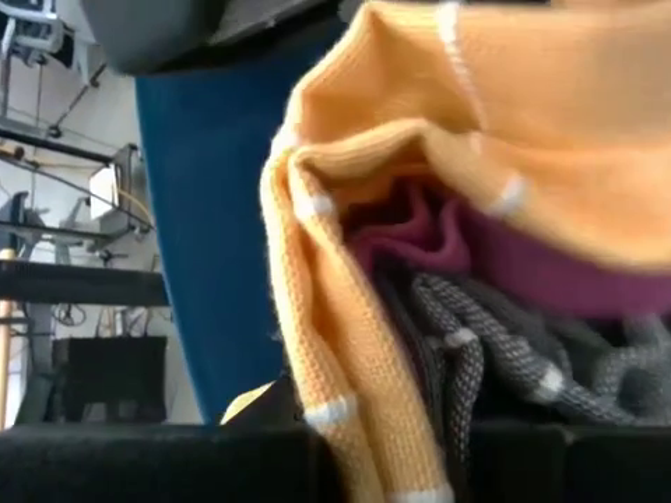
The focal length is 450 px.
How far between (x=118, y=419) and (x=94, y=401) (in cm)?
16.9

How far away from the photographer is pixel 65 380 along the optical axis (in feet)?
7.422

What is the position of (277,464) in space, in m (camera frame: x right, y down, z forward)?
(-0.004, 0.017, 0.035)

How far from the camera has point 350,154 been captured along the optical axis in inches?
3.42

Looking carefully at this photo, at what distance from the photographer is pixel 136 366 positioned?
8.313 feet

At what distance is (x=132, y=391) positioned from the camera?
98.05 inches

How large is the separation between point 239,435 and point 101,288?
79.54 inches

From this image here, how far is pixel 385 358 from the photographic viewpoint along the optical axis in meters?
0.071

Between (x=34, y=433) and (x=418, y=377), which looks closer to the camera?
(x=34, y=433)

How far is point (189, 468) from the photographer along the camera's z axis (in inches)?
1.37

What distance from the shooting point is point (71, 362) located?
229.8cm

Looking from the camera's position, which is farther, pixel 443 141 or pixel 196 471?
pixel 443 141

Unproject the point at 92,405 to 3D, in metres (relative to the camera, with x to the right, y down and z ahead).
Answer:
(-1.272, 0.810, 2.333)

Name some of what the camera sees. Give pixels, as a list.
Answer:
- towel [495,168]

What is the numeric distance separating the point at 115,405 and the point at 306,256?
274.9 centimetres

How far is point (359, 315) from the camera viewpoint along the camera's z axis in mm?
74

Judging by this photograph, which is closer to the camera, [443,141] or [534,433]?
[534,433]

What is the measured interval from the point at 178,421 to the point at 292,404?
2799mm
